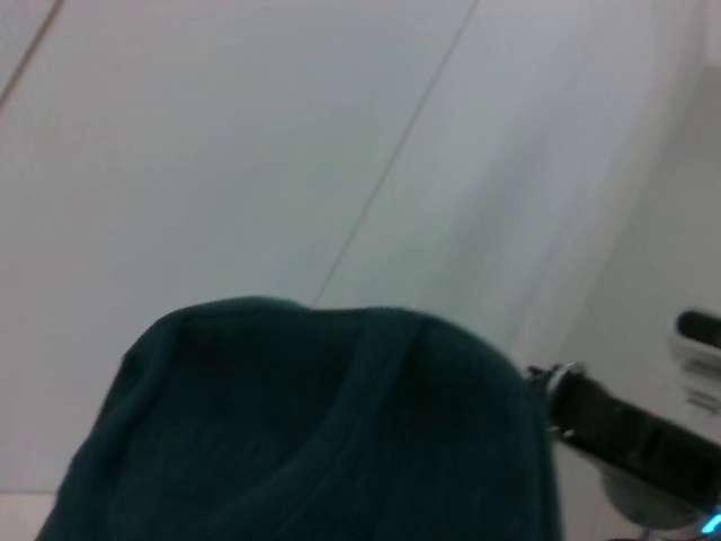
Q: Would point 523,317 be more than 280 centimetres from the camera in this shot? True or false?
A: false
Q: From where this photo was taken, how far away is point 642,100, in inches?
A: Estimated at 49.7 inches.
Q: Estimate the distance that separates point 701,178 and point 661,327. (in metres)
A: About 0.361 metres apart.
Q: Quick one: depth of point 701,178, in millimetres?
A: It's about 1614 millimetres away.
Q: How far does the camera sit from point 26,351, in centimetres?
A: Roughly 44.6 centimetres from the viewpoint.
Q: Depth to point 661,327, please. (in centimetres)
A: Approximately 158.7 centimetres.
